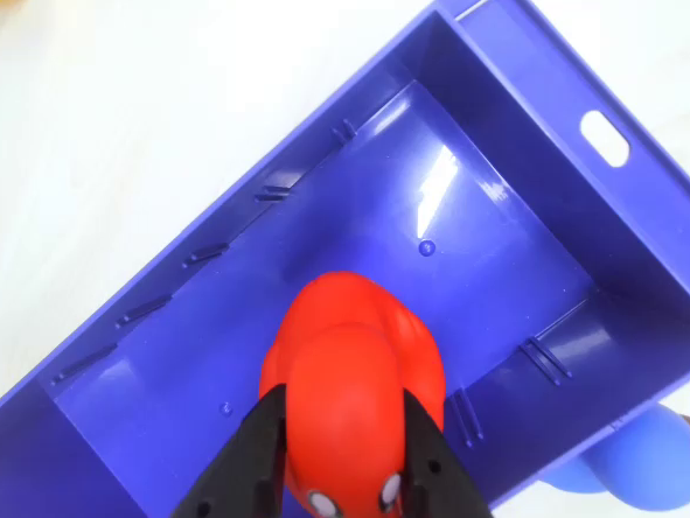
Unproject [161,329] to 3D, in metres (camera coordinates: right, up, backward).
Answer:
(-0.086, -0.033, -0.182)

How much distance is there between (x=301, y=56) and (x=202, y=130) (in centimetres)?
5.4

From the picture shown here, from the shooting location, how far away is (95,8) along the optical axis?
18.3 cm

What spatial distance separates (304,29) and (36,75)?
13.3 cm

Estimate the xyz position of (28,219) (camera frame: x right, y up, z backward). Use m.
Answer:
(-0.154, 0.019, -0.186)

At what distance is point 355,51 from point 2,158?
17.7cm

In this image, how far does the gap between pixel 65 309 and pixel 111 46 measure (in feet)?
0.410

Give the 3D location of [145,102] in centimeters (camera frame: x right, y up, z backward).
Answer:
(-9.2, 7.3, -18.4)

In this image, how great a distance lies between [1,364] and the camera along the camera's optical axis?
0.178m

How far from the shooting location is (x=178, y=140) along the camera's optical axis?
7.23 inches

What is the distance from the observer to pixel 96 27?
18.3cm

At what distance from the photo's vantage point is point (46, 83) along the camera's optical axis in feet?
0.617

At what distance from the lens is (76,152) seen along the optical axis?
18.7cm

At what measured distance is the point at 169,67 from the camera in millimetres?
182

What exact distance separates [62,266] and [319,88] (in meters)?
0.146

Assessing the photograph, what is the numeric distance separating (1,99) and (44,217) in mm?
65

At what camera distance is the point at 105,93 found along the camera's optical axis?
18.5 centimetres

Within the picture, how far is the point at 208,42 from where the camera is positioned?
17.9 centimetres
